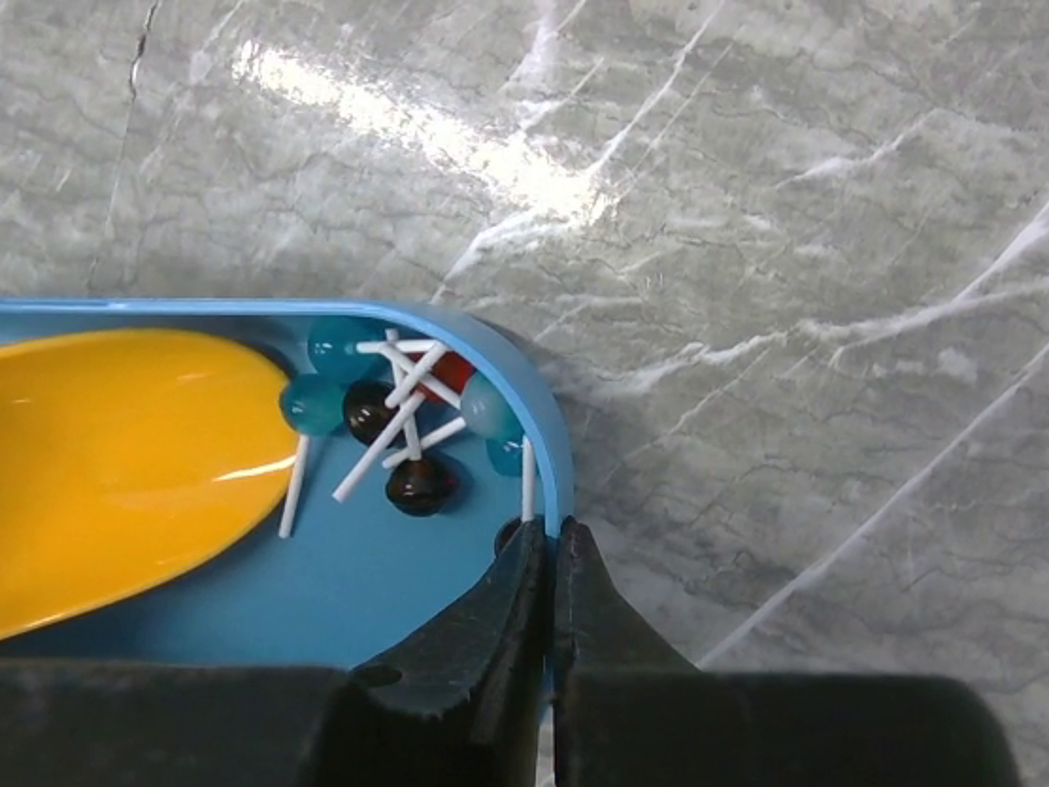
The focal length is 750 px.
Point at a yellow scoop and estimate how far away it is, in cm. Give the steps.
Pixel: (127, 452)
Edges: (91, 332), (137, 590)
Size in the image = √((137 − 91)² + (590 − 332)²) = 262 px
Physical size ≈ 5.9 cm
Distance from the camera = focal length × physical size ÷ size in the image = 750 × 5.9 ÷ 262 = 16.9 cm
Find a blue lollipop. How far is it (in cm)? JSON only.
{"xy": [312, 397], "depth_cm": 16.5}
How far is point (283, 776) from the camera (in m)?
0.031
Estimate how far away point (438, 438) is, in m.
0.167
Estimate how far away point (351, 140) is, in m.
0.168
